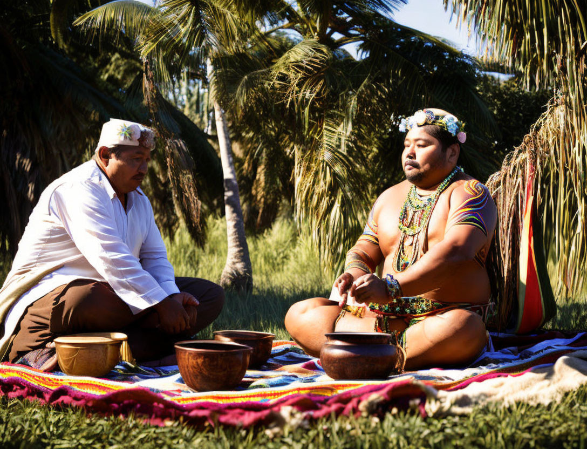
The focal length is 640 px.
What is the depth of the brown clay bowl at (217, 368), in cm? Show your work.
Opposite edges: (176, 360), (249, 360)
Physical span ≈ 30.8 cm
Span in pixels = 249 - 176 = 73 px
Depth = focal length · physical span / span in pixels = 640 · 30.8 / 73 = 270.0 cm
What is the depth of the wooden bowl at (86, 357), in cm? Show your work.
Opposite edges: (54, 342), (127, 340)
Physical span ≈ 34.5 cm
Span in pixels = √((127 - 54)² + (342 - 340)²) = 73 px
Depth = focal length · physical span / span in pixels = 640 · 34.5 / 73 = 302.5 cm
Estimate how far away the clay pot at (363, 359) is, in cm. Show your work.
Opposite edges: (319, 355), (398, 355)
Physical span ≈ 34.2 cm
Span in pixels = 398 - 319 = 79 px
Depth = focal length · physical span / span in pixels = 640 · 34.2 / 79 = 277.1 cm
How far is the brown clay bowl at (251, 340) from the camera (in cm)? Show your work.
Opposite edges: (213, 336), (273, 342)
Physical span ≈ 31.8 cm
Span in pixels = √((273 - 213)² + (342 - 336)²) = 60 px
Depth = focal length · physical span / span in pixels = 640 · 31.8 / 60 = 339.2 cm
